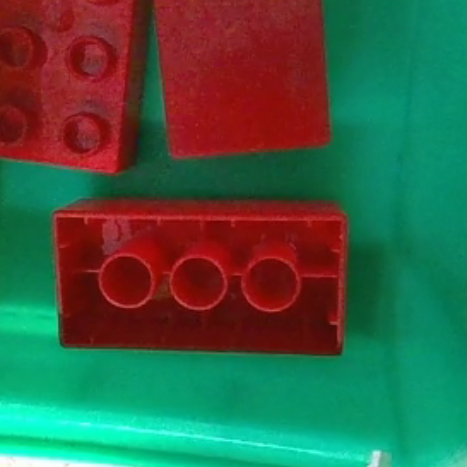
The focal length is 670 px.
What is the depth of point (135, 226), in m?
0.150
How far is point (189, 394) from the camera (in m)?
0.137
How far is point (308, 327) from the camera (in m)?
0.149
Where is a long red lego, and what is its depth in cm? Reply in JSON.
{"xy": [165, 274], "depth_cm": 15.1}
